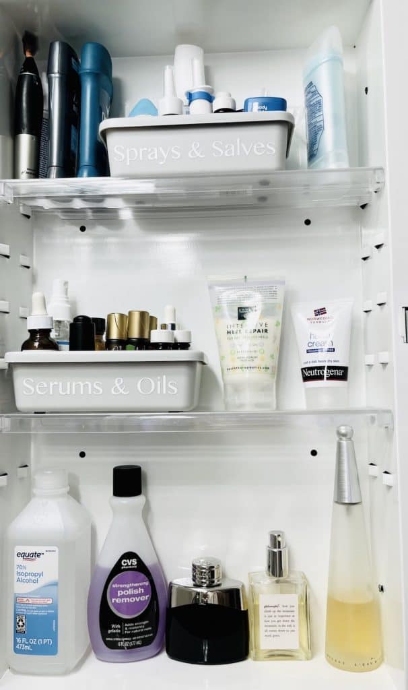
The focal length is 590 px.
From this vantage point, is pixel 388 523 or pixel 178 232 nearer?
pixel 388 523

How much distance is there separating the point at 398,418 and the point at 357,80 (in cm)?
44

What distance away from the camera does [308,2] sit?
2.20 ft

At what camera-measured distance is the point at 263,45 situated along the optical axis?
76cm

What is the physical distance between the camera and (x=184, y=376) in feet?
2.10

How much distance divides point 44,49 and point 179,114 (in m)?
0.25

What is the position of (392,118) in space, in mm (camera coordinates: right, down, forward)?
(197, -235, 616)

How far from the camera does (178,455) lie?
29.6 inches

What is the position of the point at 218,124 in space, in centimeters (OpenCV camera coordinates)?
(2, -24, 64)

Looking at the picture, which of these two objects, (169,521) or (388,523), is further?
(169,521)

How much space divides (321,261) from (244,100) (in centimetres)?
24

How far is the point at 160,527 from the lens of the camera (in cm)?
75

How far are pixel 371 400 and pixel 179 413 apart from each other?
0.77 ft

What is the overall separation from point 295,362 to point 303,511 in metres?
0.18

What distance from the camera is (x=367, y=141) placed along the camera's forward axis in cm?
70

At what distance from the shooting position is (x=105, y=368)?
64 centimetres

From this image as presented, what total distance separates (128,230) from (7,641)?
51 centimetres

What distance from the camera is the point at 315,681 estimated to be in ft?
2.02

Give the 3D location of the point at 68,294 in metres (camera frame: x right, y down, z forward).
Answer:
(-0.18, -0.07, 0.77)

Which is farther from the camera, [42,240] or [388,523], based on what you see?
[42,240]

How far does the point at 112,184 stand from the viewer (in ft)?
2.17
